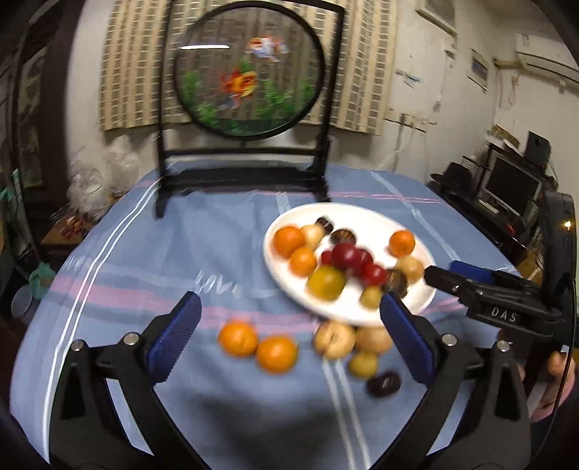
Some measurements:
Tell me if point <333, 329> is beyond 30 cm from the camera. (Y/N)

N

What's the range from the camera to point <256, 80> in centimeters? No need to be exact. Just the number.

35

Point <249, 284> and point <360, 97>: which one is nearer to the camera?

point <249, 284>

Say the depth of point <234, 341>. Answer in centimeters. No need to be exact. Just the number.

17

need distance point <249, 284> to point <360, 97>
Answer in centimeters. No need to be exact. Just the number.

98

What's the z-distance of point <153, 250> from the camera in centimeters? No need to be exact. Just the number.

29

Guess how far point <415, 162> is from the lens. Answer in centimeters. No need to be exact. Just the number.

120

